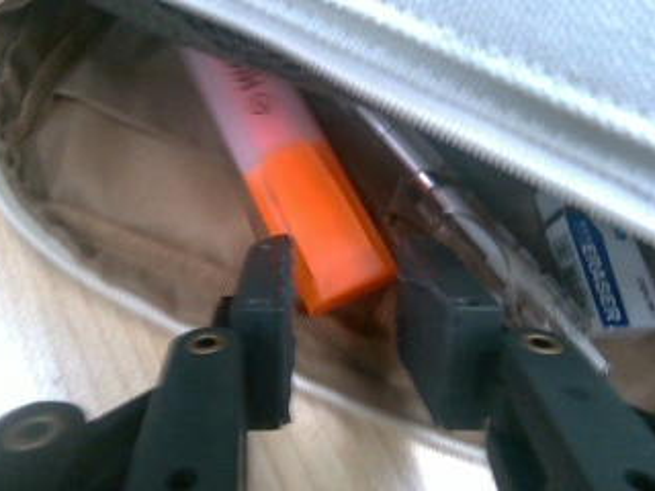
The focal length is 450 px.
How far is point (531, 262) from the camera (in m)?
0.094
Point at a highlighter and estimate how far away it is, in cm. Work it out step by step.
Location: (299, 187)
Opposite edges: (249, 184), (328, 145)
Span in pixels = sqrt((328 - 249)**2 + (184 - 145)**2) = 88 px
Physical span ~ 2.0 cm
Distance = focal length * physical span / span in pixels = 450 * 2.0 / 88 = 10.2 cm
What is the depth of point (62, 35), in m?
0.139
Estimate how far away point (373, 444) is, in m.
0.110
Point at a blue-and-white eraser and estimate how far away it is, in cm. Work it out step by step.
Location: (606, 281)
Opposite edges: (559, 279), (636, 246)
Span in pixels = sqrt((636 - 559)**2 + (279 - 246)**2) = 84 px
Physical span ~ 2.1 cm
Distance = focal length * physical span / span in pixels = 450 * 2.1 / 84 = 11.2 cm
